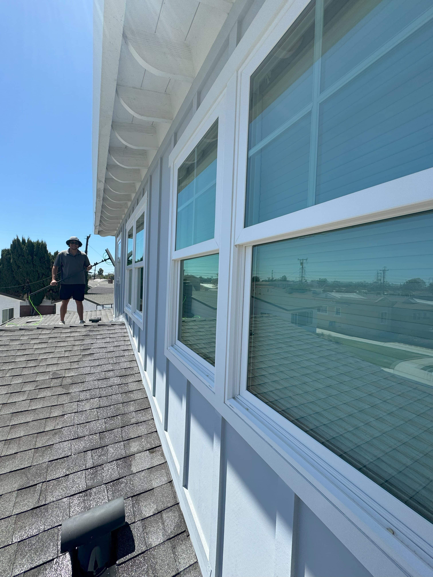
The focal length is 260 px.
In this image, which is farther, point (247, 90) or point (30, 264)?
point (30, 264)

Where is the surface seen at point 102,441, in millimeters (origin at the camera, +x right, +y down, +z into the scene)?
(-941, 1265, 2113)

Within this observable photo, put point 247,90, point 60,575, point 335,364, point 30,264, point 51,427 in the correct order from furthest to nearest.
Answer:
point 30,264, point 51,427, point 60,575, point 247,90, point 335,364

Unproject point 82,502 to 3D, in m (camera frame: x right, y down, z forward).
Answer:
(-0.88, 1.40, 1.68)

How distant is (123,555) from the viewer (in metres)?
1.44

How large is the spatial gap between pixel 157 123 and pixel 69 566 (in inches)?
133

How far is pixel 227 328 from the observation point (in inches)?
46.5

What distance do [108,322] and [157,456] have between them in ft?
11.3

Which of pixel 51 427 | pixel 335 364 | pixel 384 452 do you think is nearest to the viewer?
pixel 384 452

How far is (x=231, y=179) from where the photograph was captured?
3.79 ft

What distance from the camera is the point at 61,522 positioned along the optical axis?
5.14ft

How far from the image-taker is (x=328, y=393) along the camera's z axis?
755mm

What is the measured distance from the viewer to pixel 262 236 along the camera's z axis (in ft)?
3.10

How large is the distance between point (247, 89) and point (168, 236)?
1.28 meters

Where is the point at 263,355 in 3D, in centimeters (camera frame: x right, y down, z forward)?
(19, 27, 105)

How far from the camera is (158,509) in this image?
5.57 feet

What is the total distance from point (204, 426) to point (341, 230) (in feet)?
4.37

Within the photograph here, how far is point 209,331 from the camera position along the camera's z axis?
1525 millimetres

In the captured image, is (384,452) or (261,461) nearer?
(384,452)

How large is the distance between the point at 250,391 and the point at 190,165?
1.54 m

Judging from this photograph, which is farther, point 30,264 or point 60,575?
point 30,264

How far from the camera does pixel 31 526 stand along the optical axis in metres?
1.53

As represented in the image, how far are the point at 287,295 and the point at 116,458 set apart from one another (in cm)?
198
